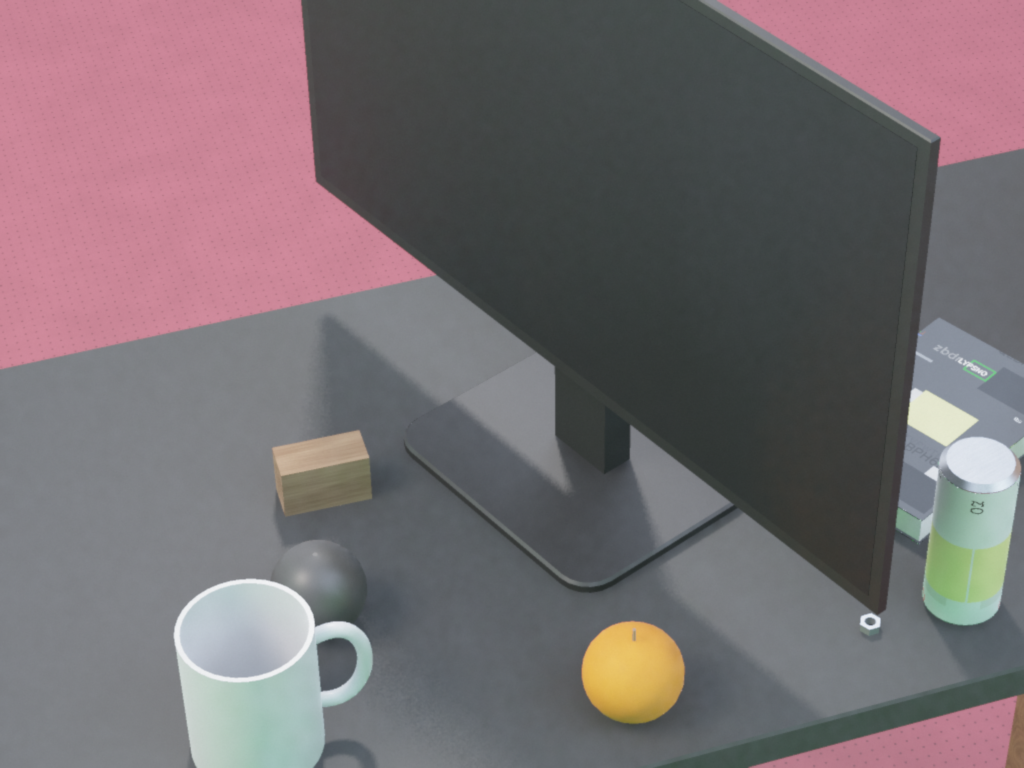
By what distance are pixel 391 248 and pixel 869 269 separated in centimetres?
203.2

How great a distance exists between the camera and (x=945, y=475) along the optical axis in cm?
170.4

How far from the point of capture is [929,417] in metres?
1.90

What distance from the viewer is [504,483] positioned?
1878 mm

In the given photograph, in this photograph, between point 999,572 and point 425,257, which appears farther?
point 425,257

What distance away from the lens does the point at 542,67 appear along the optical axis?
5.545 feet

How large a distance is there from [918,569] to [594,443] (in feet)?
0.81

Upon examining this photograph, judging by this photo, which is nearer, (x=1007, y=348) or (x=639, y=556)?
(x=639, y=556)

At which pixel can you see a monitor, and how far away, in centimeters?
(644, 267), 170.0 centimeters

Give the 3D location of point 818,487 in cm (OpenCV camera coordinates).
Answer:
(19.5, 6.6, 165.3)

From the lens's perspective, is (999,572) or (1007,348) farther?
(1007,348)

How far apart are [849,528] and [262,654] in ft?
1.30

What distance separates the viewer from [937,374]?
1.94 metres

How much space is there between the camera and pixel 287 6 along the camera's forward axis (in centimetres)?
395.0

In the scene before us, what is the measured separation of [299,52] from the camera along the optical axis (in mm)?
3857

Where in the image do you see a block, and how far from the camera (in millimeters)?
[322, 473], 1853 millimeters

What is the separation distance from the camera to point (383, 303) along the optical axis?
2.05 metres

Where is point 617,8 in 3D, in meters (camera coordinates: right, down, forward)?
(0.065, -0.230, 1.594)

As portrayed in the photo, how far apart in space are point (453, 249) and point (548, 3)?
288mm
